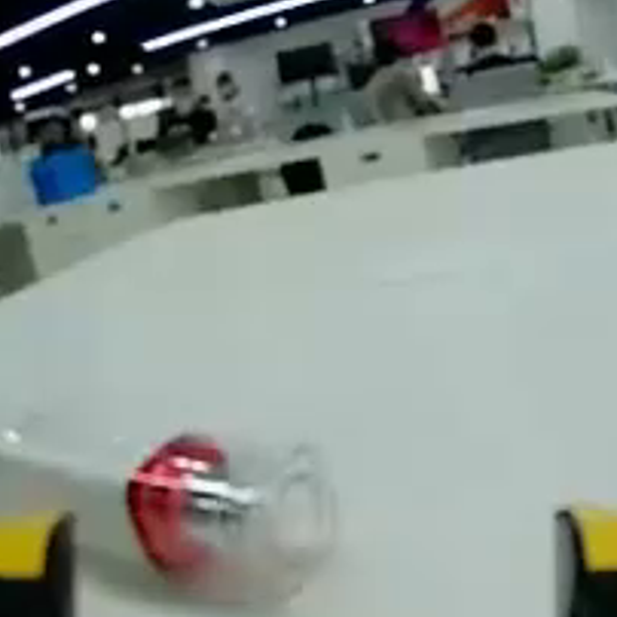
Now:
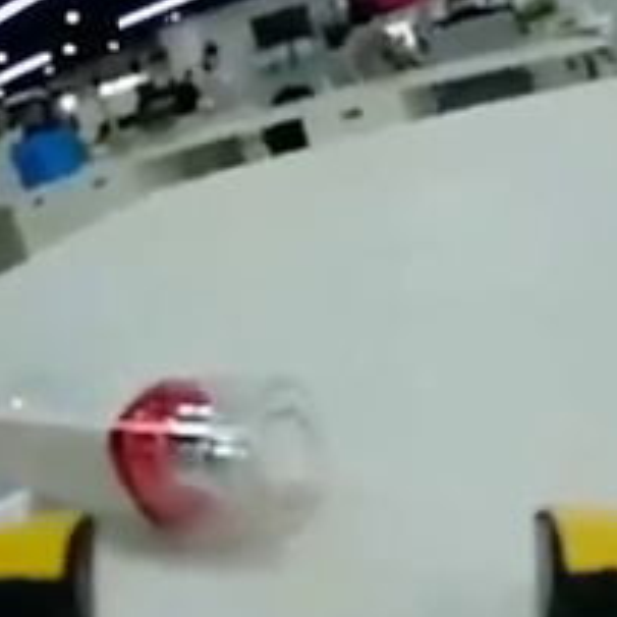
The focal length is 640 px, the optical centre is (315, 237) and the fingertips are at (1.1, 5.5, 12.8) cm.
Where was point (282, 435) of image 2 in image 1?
[296, 498]
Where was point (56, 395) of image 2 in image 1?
[67, 433]
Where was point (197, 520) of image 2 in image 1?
[206, 574]
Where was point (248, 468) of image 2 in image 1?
[261, 528]
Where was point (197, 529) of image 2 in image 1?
[205, 582]
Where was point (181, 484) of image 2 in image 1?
[193, 537]
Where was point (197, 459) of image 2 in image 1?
[211, 516]
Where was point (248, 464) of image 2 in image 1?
[261, 524]
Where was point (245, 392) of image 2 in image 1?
[266, 456]
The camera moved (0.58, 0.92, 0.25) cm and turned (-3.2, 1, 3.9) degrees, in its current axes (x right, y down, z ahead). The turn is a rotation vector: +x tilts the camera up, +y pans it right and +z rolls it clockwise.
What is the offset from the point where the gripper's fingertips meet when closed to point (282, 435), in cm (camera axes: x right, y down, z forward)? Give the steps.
Match in image 1: (296, 498)
Lens distortion: too large to triangulate
Depth ≈ 16.7 cm
Right of the camera = (x − centre x) × depth / focal length = (282 − 315) × 16.7 / 640 = -0.9 cm
Down from the camera = (y − centre y) × depth / focal length = (435 − 237) × 16.7 / 640 = 5.2 cm
From the fingertips = (right, down, depth) − fingertips = (-0.9, 5.2, 16.7) − (1.1, 5.5, 12.8) = (-2.0, -0.3, 3.9) cm
Between the fingers? no
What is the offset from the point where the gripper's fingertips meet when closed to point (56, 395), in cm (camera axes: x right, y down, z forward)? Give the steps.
Match in image 1: (67, 433)
Lens distortion: too large to triangulate
Depth ≈ 20.5 cm
Right of the camera ≈ -9.0 cm
Down from the camera ≈ 5.5 cm
From the fingertips = (right, down, depth) − fingertips = (-9.0, 5.5, 20.5) − (1.1, 5.5, 12.8) = (-10.1, 0.0, 7.7) cm
Between the fingers? no
